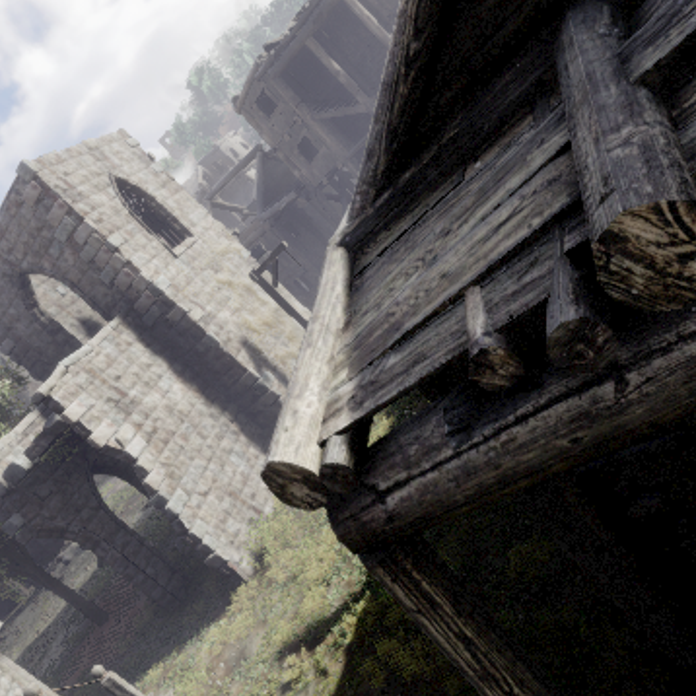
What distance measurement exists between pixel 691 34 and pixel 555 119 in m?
0.70

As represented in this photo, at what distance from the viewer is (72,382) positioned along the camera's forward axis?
1476 cm

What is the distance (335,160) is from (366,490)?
2983 cm

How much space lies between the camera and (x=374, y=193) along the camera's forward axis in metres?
5.03

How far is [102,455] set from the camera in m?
17.9

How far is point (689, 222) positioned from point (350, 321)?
244 centimetres

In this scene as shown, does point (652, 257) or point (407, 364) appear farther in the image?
point (407, 364)

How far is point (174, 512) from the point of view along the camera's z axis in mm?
14400

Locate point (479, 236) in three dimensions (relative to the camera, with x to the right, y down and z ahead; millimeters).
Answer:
(670, -573, 3554)

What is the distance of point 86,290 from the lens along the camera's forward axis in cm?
1809

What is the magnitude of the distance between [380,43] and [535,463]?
3147 cm

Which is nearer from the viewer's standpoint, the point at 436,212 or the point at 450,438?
the point at 450,438

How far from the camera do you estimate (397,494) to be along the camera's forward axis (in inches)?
134

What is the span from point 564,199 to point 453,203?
1.26m

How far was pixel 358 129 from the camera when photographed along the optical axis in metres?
32.9

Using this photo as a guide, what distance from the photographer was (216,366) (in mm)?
18524

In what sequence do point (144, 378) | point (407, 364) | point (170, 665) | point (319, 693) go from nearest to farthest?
point (407, 364) → point (319, 693) → point (170, 665) → point (144, 378)

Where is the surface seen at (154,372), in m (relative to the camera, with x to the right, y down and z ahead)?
(-5.55, 0.69, 17.25)

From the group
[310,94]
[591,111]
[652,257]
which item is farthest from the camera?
[310,94]

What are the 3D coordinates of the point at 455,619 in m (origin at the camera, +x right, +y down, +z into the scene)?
(0.69, 1.75, 3.95)

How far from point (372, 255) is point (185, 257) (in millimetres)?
15955

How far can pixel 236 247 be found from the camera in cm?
2271
